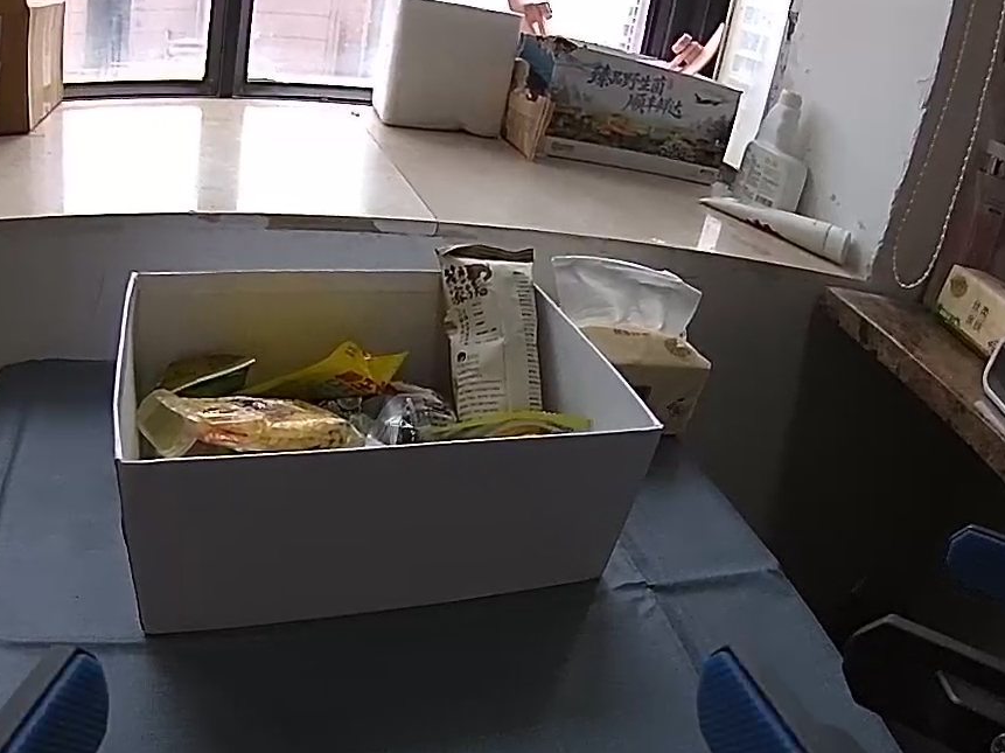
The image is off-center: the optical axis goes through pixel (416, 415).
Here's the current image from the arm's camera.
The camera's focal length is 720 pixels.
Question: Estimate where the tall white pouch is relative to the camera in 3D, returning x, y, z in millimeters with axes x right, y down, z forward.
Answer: 56, -76, 486

